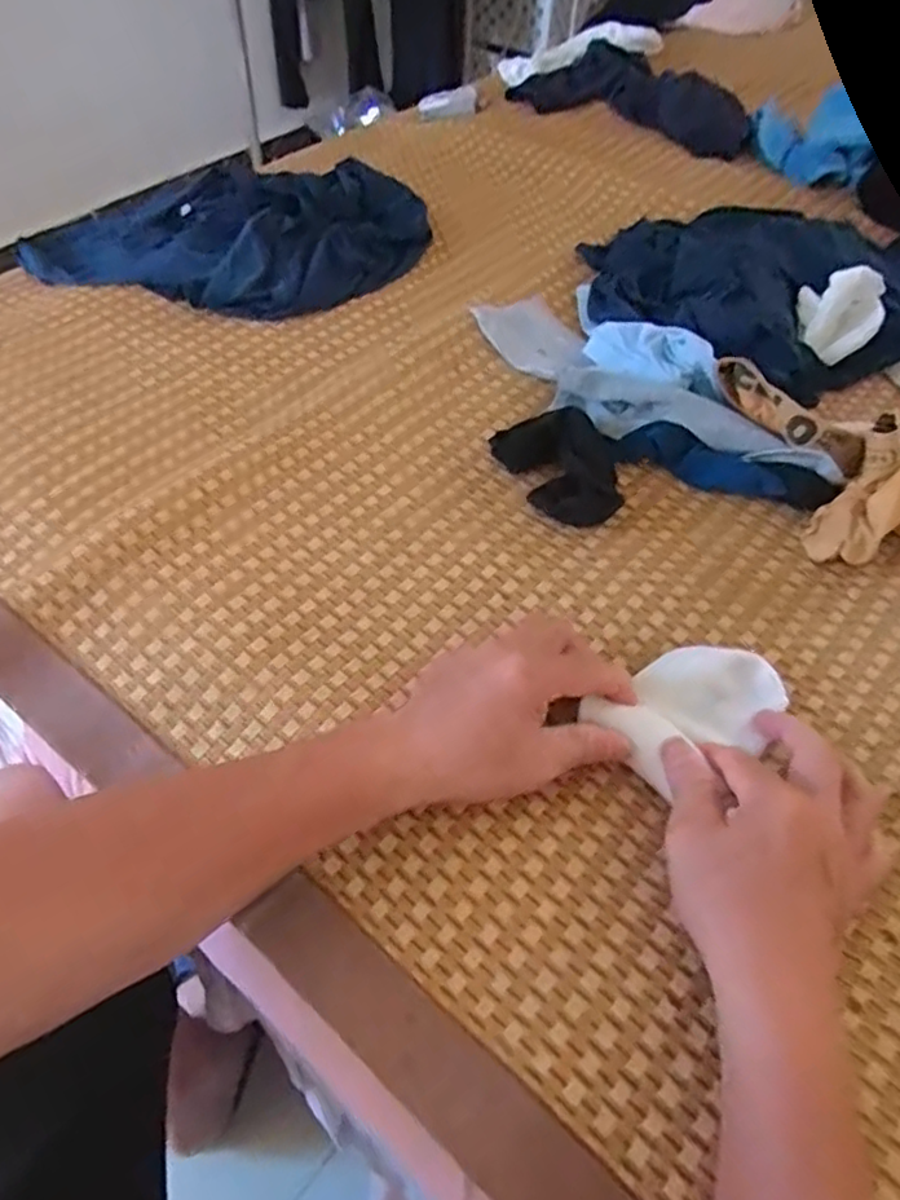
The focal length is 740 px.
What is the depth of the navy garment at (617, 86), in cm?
99.3
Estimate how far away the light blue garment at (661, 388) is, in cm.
62.5
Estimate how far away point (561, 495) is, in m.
0.55
